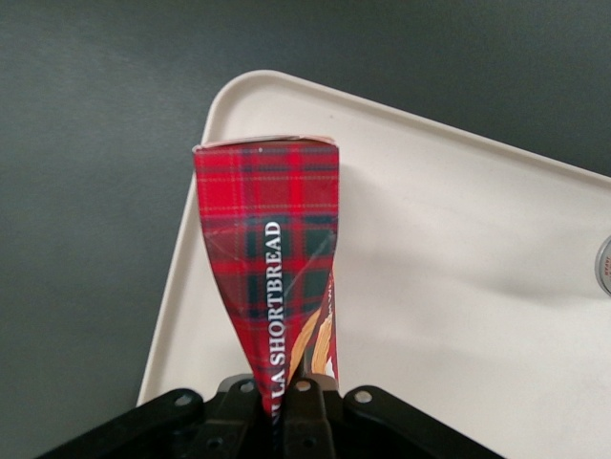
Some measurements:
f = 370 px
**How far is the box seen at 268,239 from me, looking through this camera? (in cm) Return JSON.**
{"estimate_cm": 10.7}

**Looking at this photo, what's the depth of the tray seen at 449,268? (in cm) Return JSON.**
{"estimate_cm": 24.7}

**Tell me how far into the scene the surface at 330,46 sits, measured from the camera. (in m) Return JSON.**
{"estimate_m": 0.224}

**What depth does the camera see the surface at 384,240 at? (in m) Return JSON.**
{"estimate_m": 0.243}

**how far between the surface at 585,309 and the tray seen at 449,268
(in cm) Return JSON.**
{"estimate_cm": 9.8}

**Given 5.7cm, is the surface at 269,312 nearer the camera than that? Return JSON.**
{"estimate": false}

